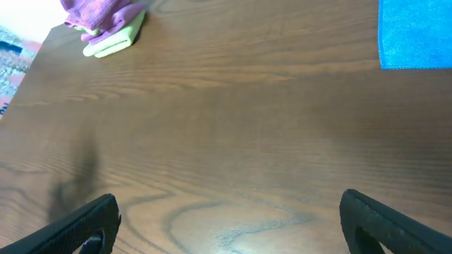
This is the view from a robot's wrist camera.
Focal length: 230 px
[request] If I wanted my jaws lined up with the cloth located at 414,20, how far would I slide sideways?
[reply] 8.8 in to the right, approximately.
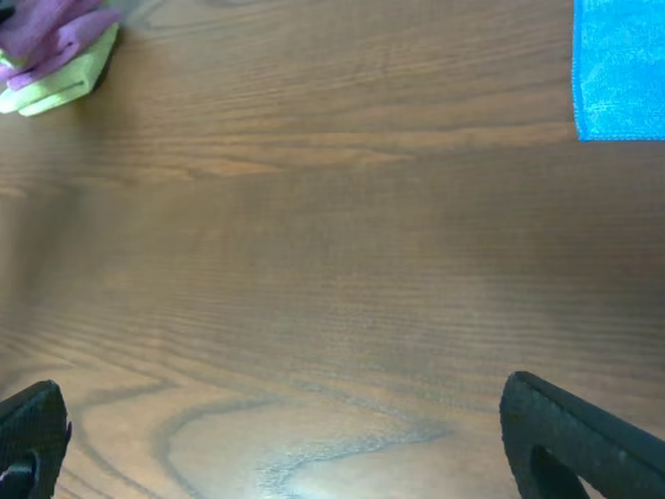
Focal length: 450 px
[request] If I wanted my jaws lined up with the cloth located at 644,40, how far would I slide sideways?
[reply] 8.9 in to the right, approximately.
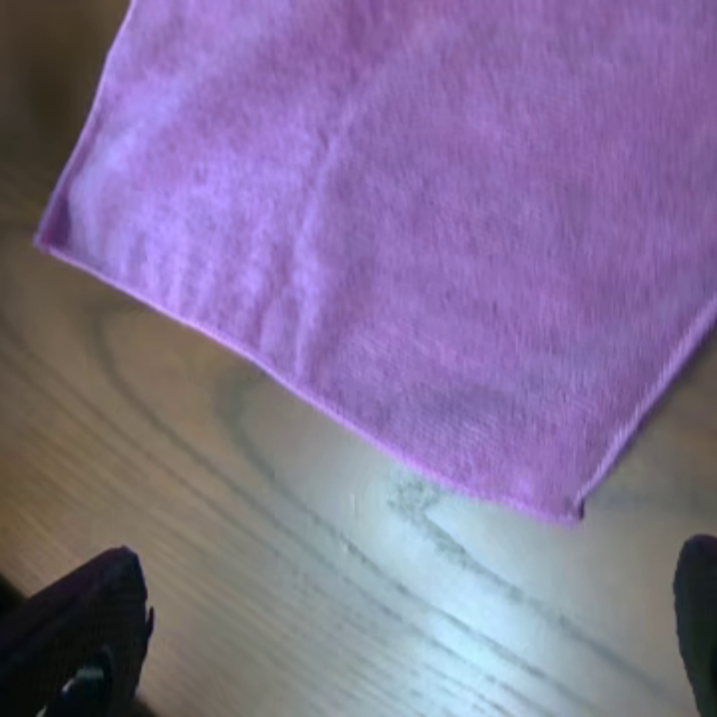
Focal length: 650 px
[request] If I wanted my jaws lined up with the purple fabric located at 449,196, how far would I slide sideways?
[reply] 0.7 in to the right, approximately.
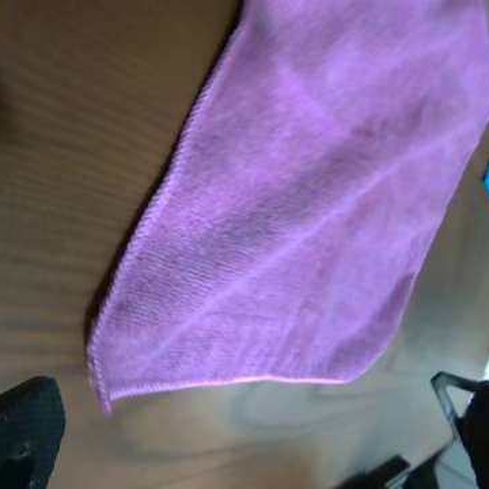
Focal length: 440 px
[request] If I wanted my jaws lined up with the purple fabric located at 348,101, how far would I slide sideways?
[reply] 2.0 in to the right, approximately.
